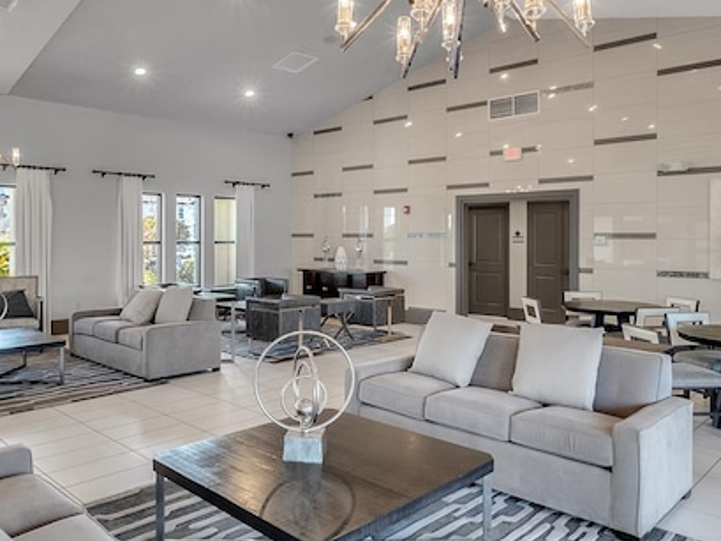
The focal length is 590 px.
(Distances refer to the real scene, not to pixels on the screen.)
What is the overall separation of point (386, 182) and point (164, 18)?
4.64 metres

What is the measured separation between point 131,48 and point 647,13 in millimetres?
6030

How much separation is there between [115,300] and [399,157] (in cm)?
510

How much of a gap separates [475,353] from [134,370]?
11.9 ft

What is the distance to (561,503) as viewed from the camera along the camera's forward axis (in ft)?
10.0

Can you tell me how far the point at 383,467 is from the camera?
2.54 m

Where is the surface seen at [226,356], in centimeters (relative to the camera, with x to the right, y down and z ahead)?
(-160, 102, 705)

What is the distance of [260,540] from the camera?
271 cm

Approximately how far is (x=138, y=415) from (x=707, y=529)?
391 cm

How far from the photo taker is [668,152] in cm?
714

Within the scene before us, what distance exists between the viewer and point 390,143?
1003 centimetres

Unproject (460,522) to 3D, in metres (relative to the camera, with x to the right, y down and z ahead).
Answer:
(0.50, 1.26, 3.03)

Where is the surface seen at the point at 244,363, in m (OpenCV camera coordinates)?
(-1.32, 1.05, 6.70)

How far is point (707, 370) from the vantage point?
440 cm

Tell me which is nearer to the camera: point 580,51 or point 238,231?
point 580,51

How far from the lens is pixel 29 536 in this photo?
191cm

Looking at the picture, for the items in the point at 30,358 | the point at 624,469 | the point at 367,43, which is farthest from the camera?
the point at 367,43

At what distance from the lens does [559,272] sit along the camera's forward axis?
8460 millimetres

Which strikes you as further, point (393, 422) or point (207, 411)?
point (207, 411)

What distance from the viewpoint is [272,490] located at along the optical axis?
2.31 m

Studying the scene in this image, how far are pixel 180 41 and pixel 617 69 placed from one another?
5.52m

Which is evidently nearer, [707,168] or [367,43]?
[707,168]

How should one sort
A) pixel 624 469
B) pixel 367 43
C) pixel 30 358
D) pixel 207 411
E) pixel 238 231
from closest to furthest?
1. pixel 624 469
2. pixel 207 411
3. pixel 30 358
4. pixel 367 43
5. pixel 238 231
